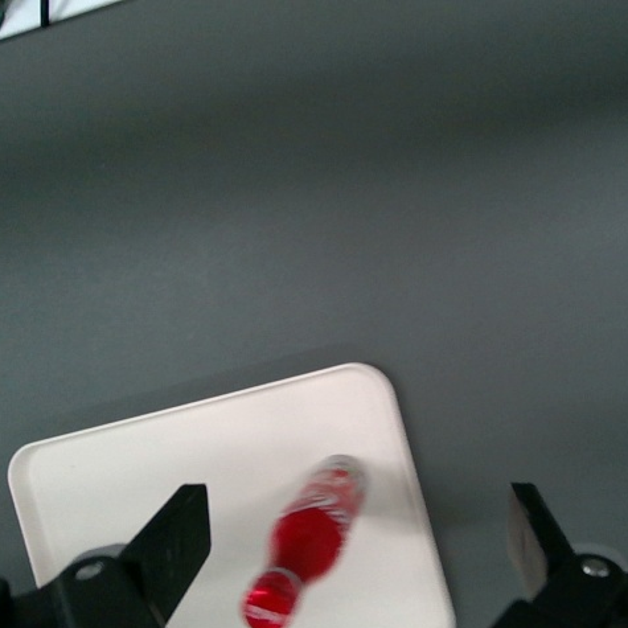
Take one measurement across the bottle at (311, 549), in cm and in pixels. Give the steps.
True size ≈ 4.0 cm
Edge pixels: (276, 523), (332, 565)
Apparent size = sqrt((332 - 276)^2 + (565 - 523)^2) = 70 px
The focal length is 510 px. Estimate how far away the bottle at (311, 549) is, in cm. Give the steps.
Depth = focal length * true size / apparent size = 510 * 4.0 / 70 = 29.1 cm
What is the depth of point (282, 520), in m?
0.300
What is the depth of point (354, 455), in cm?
40.7
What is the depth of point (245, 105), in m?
0.407
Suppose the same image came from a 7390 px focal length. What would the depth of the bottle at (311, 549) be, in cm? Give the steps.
Depth = focal length * true size / apparent size = 7390 * 4.0 / 70 = 422.3 cm
